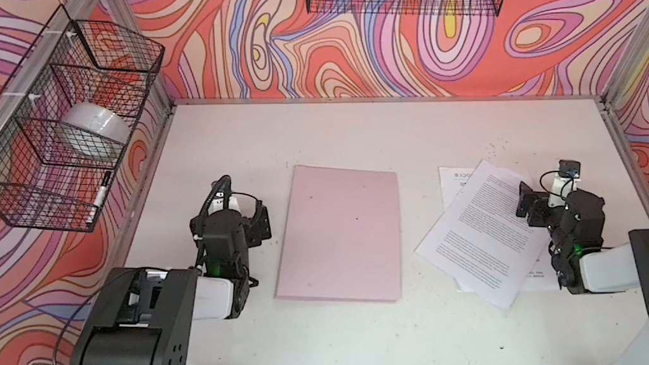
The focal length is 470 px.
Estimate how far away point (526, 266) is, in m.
0.933
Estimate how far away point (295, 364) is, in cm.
91.9
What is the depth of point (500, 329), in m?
0.866
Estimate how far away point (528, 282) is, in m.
0.915
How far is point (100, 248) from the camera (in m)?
0.982
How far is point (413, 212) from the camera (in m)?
1.011
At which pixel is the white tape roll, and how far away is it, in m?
(92, 129), 0.730 m
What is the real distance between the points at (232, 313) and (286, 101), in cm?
69.1
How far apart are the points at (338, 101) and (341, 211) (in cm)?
38.0
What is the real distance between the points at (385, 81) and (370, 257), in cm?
50.0
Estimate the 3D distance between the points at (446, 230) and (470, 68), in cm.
46.1
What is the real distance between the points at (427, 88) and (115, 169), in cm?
78.3
